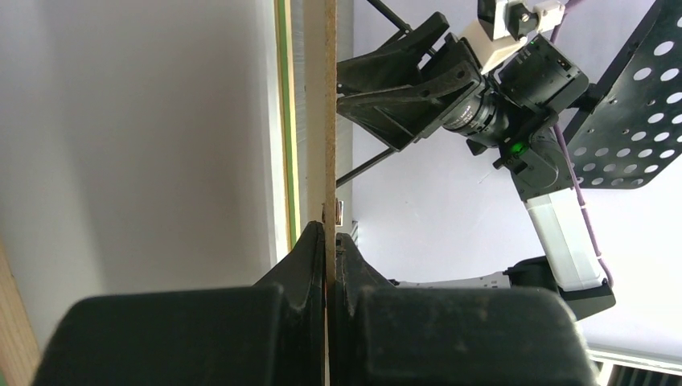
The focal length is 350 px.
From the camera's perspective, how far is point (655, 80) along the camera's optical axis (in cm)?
55.7

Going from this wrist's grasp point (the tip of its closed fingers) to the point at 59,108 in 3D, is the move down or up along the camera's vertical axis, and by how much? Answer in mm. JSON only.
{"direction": "up", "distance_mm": 62}

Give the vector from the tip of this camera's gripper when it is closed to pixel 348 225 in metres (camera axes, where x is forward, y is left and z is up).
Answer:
(0.747, -0.022, -0.064)

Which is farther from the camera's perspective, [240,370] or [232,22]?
[232,22]

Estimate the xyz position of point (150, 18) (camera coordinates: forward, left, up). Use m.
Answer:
(0.223, 0.124, 0.114)

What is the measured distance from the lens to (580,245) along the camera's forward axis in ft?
1.391

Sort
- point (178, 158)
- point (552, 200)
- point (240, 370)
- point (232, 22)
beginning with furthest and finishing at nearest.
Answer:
point (552, 200) → point (232, 22) → point (178, 158) → point (240, 370)

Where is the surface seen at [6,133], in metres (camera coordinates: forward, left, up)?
(0.153, 0.149, 0.027)

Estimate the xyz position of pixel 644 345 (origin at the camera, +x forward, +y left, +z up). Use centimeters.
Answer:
(88.4, -77.9, -39.0)

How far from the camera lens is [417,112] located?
32.3cm

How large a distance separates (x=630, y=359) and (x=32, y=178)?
119.7 centimetres

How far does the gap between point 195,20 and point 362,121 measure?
161mm

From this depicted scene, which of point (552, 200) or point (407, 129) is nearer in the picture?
point (407, 129)

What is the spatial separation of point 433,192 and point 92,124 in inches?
31.35

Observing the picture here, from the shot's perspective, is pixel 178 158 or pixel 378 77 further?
pixel 378 77

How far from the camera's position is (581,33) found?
0.716 meters

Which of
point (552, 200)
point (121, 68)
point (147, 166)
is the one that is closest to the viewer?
point (121, 68)

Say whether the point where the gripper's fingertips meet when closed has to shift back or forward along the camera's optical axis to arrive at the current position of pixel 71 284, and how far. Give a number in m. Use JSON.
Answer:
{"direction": "forward", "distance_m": 0.038}

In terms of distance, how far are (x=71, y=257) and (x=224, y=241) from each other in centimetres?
14.8

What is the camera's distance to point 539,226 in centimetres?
42.3

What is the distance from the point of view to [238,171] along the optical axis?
343mm

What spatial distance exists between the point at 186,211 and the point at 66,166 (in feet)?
0.333

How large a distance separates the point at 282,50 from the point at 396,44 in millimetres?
133

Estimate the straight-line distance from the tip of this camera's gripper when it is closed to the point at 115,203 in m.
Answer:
0.147

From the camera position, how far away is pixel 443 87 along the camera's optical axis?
0.967 ft

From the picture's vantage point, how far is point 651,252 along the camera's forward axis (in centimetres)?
81.2

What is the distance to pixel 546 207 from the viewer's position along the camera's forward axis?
1.331ft
